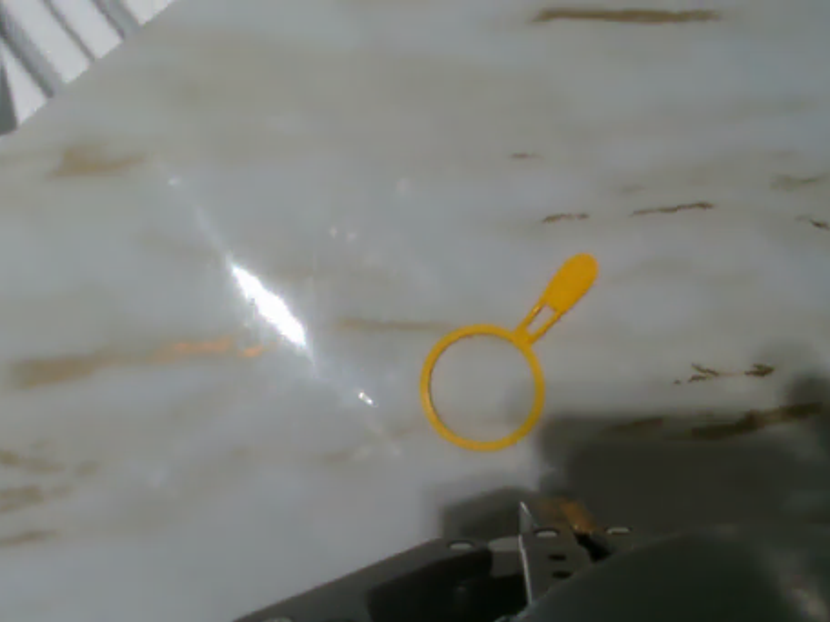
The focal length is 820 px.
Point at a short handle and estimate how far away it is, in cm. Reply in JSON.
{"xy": [572, 280], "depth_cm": 39.8}
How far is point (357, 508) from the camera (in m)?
0.391
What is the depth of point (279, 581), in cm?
38.8
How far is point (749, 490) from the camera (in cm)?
39.7
